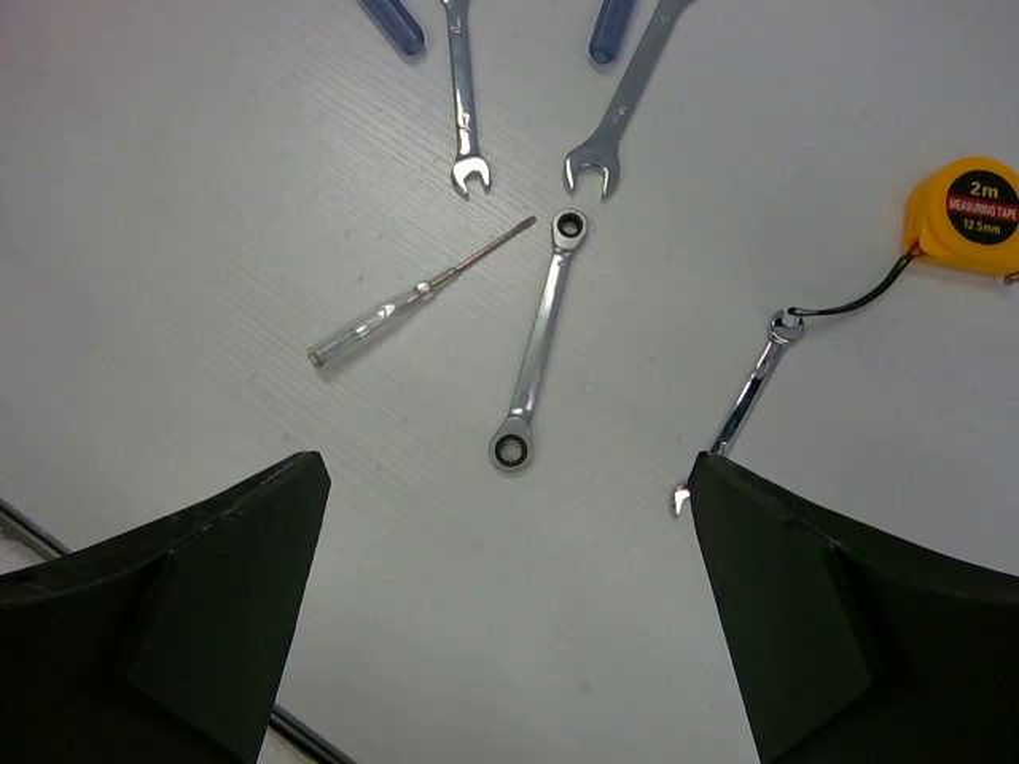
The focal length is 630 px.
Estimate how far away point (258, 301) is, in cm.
32.0
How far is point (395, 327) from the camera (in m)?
0.320
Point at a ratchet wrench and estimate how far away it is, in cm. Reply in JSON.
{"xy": [535, 339], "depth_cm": 32.0}
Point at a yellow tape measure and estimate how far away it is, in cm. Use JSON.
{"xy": [964, 207], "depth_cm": 31.2}
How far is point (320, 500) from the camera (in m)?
0.147
